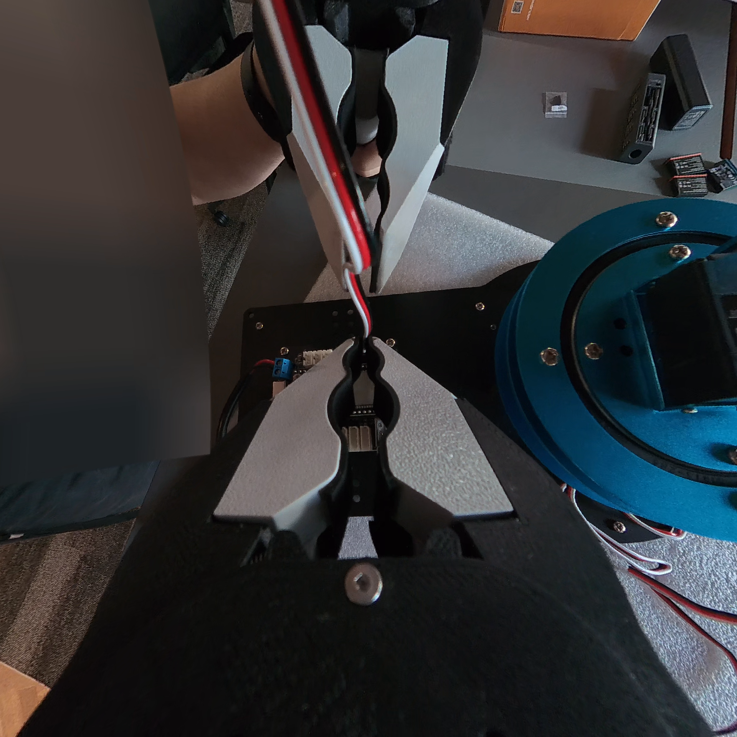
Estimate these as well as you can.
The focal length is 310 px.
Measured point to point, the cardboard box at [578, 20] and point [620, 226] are 36 inches apart.
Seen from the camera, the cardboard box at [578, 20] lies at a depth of 25 inches.
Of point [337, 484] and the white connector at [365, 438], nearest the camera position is point [337, 484].
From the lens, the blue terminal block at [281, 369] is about 7 inches away.
